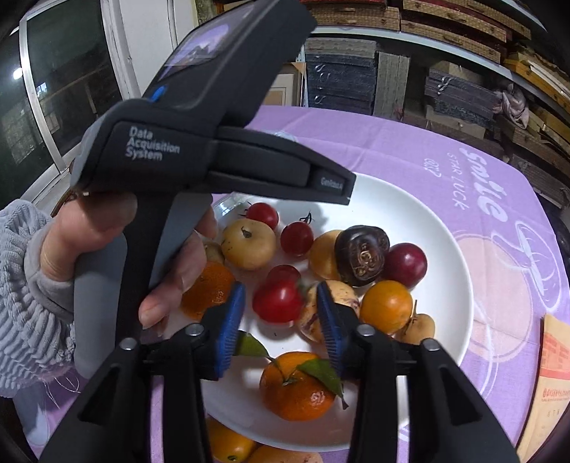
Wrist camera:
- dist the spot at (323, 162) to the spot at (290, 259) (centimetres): 12.6
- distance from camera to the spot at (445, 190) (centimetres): 26.7
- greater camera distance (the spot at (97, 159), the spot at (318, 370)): spot at (318, 370)
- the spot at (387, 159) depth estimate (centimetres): 32.8
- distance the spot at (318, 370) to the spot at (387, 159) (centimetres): 33.4
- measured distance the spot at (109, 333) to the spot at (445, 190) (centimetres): 39.1
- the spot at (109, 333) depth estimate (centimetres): 7.2
